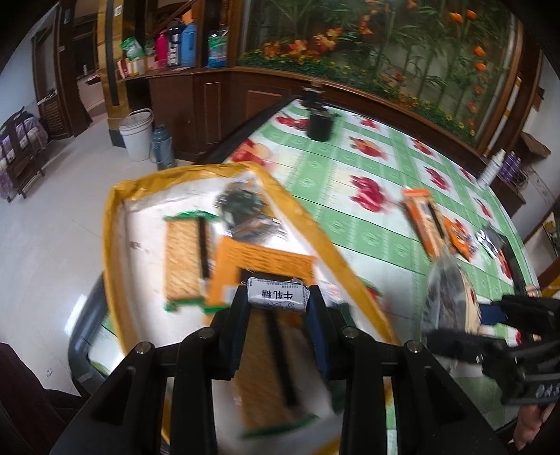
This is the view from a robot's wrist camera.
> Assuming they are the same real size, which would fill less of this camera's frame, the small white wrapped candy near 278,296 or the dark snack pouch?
The dark snack pouch.
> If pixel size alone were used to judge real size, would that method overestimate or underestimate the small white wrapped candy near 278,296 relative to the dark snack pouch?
Overestimate.
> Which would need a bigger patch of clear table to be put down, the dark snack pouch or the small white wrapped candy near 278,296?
The dark snack pouch.
